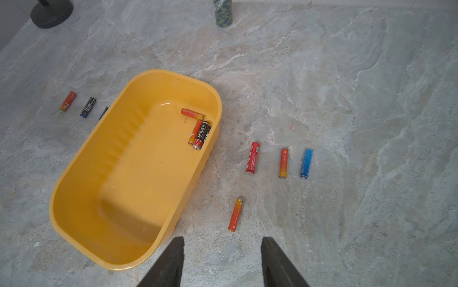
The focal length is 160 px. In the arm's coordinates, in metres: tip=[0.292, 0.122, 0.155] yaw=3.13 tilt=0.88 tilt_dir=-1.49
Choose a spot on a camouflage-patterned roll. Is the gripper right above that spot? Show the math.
Camouflage-patterned roll: pixel (220, 15)
Going straight down, the gripper lands at: (234, 234)
Gap right in the image ≈ -0.019 m
Gap up in the image ≈ 0.409 m
Image right, in the arm's axes = (cos(yaw), sin(yaw)) = (cos(3.13), sin(3.13)) = (-1.000, 0.012)
Image up, in the arm's axes = (-sin(yaw), cos(yaw)) = (-0.012, -1.000)
Move = gap right × image right + gap up × image up = -0.019 × (-1.000, 0.012) + 0.409 × (-0.012, -1.000) = (0.014, -0.409) m
Goal = tip + move = (0.292, 0.122) + (0.014, -0.409) = (0.306, -0.287) m
Distance to move = √(0.014² + (-0.409)²) = 0.409 m
Lined up (within 0.02 m)? 0.409 ≥ 0.02, so no
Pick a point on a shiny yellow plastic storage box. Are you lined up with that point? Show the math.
Shiny yellow plastic storage box: pixel (127, 180)
Going straight down, the gripper lands at: (234, 234)
Gap right in the image ≈ -0.178 m
Gap up in the image ≈ 0.076 m
Image right, in the arm's axes = (cos(yaw), sin(yaw)) = (cos(3.13), sin(3.13)) = (-1.000, 0.012)
Image up, in the arm's axes = (-sin(yaw), cos(yaw)) = (-0.012, -1.000)
Move = gap right × image right + gap up × image up = -0.178 × (-1.000, 0.012) + 0.076 × (-0.012, -1.000) = (0.177, -0.078) m
Goal = tip + move = (0.292, 0.122) + (0.177, -0.078) = (0.469, 0.044) m
Distance to move = √(0.177² + (-0.078)²) = 0.193 m
Lined up (within 0.02 m)? 0.193 ≥ 0.02, so no
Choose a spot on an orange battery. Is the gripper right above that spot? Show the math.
Orange battery: pixel (239, 203)
Going straight down, the gripper lands at: (234, 234)
Gap right in the image ≈ 0.009 m
Gap up in the image ≈ 0.039 m
Image right, in the arm's axes = (cos(yaw), sin(yaw)) = (cos(3.13), sin(3.13)) = (-1.000, 0.012)
Image up, in the arm's axes = (-sin(yaw), cos(yaw)) = (-0.012, -1.000)
Move = gap right × image right + gap up × image up = 0.009 × (-1.000, 0.012) + 0.039 × (-0.012, -1.000) = (-0.009, -0.039) m
Goal = tip + move = (0.292, 0.122) + (-0.009, -0.039) = (0.283, 0.083) m
Distance to move = √((-0.009)² + (-0.039)²) = 0.040 m
Lined up (within 0.02 m)? 0.040 ≥ 0.02, so no
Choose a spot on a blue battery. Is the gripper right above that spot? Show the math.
Blue battery: pixel (307, 157)
Going straight down, the gripper lands at: (234, 234)
Gap right in the image ≈ 0.116 m
Gap up in the image ≈ 0.100 m
Image right, in the arm's axes = (cos(yaw), sin(yaw)) = (cos(3.13), sin(3.13)) = (-1.000, 0.012)
Image up, in the arm's axes = (-sin(yaw), cos(yaw)) = (-0.012, -1.000)
Move = gap right × image right + gap up × image up = 0.116 × (-1.000, 0.012) + 0.100 × (-0.012, -1.000) = (-0.117, -0.099) m
Goal = tip + move = (0.292, 0.122) + (-0.117, -0.099) = (0.175, 0.023) m
Distance to move = √((-0.117)² + (-0.099)²) = 0.153 m
Lined up (within 0.02 m)? 0.153 ≥ 0.02, so no
